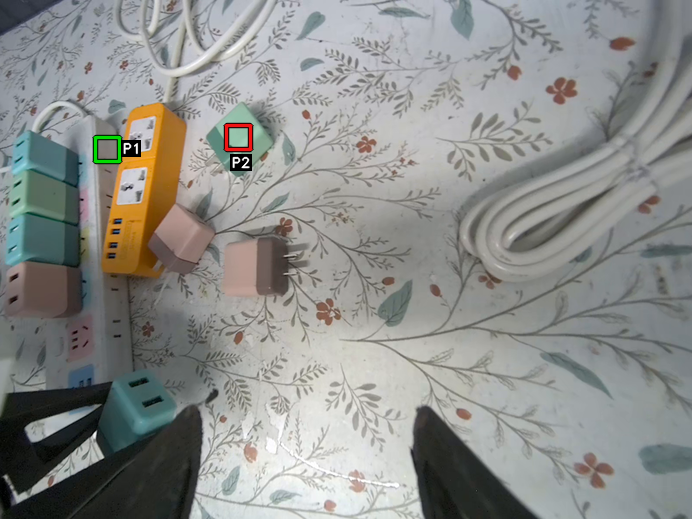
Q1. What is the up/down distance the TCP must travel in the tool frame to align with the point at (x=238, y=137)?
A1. Up: 6.1 centimeters

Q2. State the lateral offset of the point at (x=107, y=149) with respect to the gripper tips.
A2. Left: 23.2 centimeters

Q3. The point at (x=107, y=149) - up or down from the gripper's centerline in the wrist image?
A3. Up

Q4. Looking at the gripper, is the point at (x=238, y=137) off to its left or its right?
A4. Left

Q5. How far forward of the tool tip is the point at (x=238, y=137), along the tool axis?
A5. Roughly 20.3 centimeters

